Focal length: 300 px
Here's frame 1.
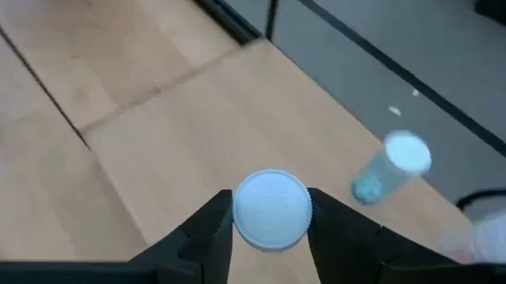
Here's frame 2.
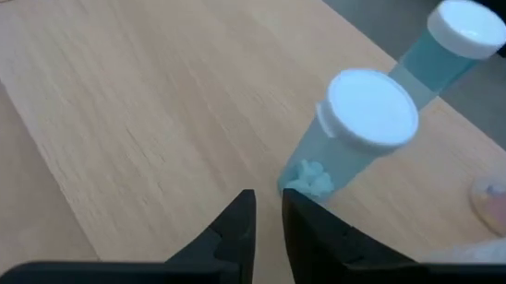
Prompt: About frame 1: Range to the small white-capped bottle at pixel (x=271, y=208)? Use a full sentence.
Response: Along the camera's viewing axis, the small white-capped bottle at pixel (x=271, y=208) is 9.7 cm out.

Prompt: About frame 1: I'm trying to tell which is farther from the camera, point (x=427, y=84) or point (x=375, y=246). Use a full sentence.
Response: Of point (x=427, y=84) and point (x=375, y=246), the more distant from the viewpoint is point (x=427, y=84).

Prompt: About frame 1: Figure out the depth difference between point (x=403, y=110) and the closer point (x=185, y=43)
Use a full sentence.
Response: From the camera, point (x=403, y=110) is more distant than point (x=185, y=43) by 104.7 cm.

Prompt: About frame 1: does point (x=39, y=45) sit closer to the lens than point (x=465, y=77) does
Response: yes

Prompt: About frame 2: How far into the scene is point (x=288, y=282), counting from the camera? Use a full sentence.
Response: Point (x=288, y=282) is at a depth of 11.4 cm.

